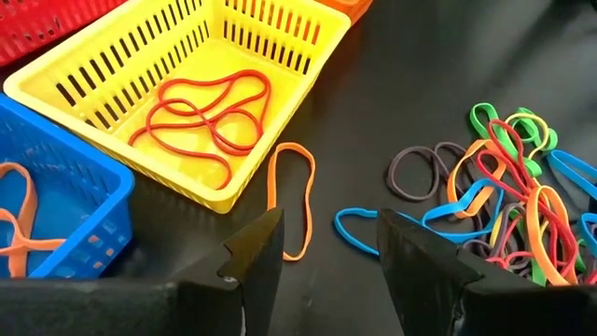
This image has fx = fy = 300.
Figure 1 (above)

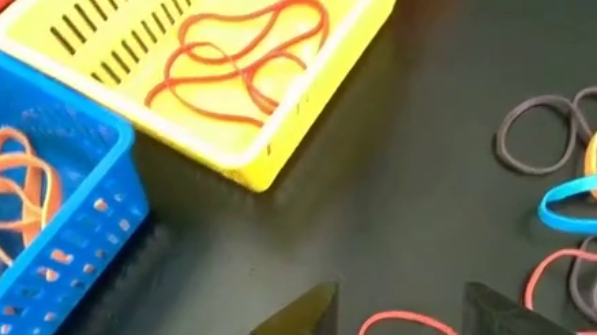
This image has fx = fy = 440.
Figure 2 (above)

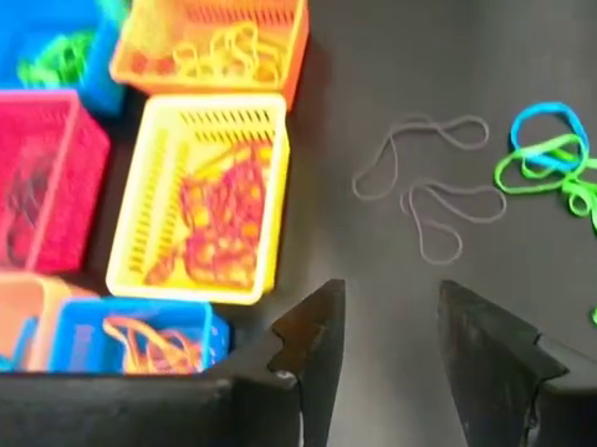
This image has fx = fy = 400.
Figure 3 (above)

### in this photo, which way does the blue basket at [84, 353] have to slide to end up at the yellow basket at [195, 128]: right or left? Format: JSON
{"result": "right"}

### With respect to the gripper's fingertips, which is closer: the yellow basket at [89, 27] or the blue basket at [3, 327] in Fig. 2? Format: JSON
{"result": "blue basket"}

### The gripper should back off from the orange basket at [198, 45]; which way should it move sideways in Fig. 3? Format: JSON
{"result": "right"}

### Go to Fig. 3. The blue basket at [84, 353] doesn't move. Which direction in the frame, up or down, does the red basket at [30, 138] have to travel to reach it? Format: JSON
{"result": "down"}

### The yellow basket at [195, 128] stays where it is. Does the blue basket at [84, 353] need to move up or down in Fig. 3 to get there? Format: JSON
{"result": "up"}

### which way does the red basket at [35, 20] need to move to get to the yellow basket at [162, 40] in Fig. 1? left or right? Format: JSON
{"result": "right"}

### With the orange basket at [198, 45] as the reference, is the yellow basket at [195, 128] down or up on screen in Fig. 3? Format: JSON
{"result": "down"}

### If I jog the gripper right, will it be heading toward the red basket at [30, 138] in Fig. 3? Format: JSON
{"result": false}

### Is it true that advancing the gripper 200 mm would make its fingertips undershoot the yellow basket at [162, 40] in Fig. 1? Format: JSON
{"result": false}

